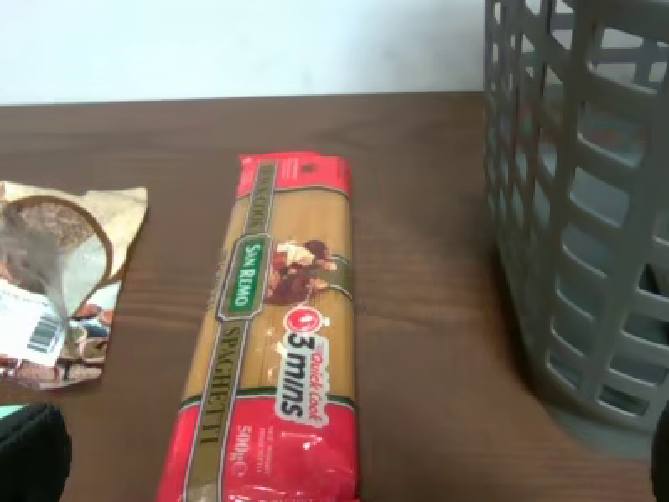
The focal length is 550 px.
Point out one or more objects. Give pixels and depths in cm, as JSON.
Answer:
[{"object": "spaghetti packet", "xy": [272, 351], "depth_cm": 27.6}]

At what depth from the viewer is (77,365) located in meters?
0.310

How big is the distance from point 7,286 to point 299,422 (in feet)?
0.649

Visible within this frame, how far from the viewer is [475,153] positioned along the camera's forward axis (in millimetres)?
491

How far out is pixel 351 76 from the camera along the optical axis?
23.41 inches

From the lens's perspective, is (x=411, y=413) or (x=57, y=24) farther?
(x=57, y=24)

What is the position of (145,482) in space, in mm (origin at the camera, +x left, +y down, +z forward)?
(91, 111, 259)

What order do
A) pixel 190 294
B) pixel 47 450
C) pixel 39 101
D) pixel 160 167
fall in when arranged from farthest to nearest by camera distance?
pixel 39 101 → pixel 160 167 → pixel 190 294 → pixel 47 450

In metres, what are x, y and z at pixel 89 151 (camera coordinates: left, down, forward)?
(0.241, -0.097, 0.529)

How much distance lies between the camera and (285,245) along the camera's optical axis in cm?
34.4

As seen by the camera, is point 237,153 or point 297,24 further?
point 297,24

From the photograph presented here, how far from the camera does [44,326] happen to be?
31.3 cm

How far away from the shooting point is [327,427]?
24.4 cm

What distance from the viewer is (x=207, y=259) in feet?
1.276

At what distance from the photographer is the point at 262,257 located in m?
0.338

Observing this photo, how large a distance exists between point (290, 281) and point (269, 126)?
27.6 centimetres

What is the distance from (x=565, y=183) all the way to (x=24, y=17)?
595mm

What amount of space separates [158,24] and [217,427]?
0.470m
